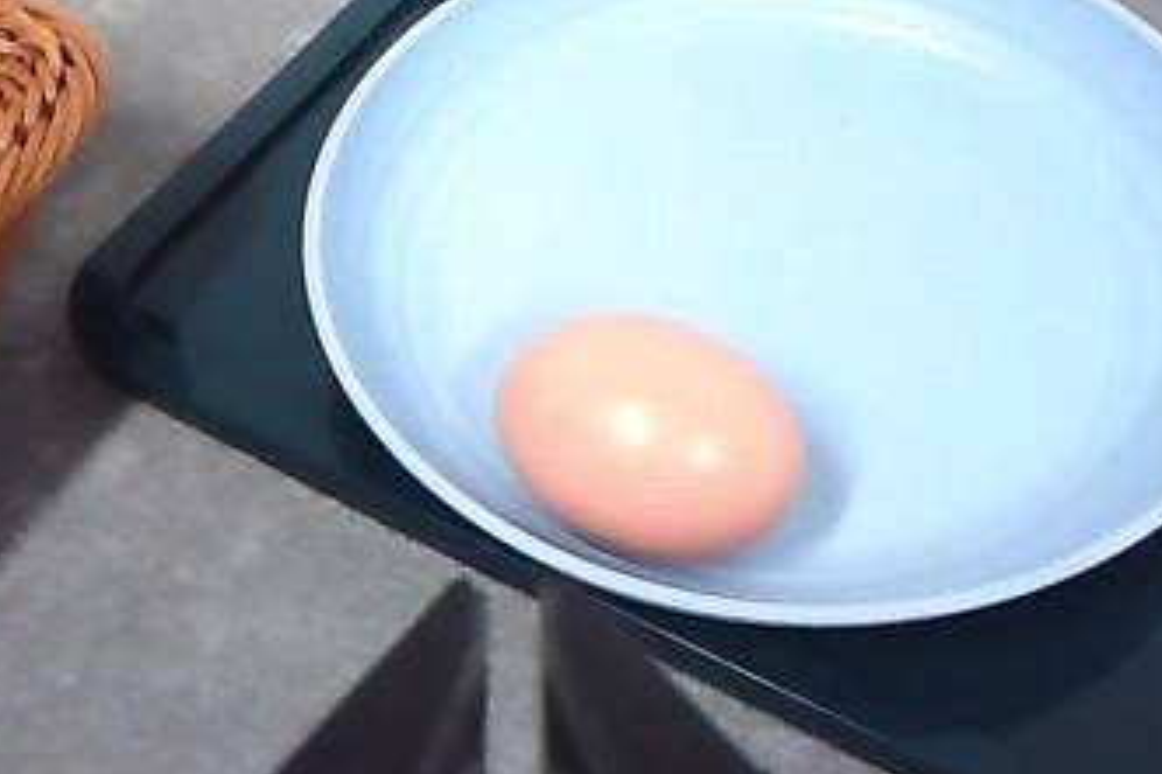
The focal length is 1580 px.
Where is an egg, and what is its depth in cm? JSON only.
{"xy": [642, 425], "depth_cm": 27.8}
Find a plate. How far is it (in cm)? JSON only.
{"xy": [869, 145], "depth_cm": 36.9}
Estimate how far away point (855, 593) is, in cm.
28.2
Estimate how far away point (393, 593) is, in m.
0.303
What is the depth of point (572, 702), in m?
0.100
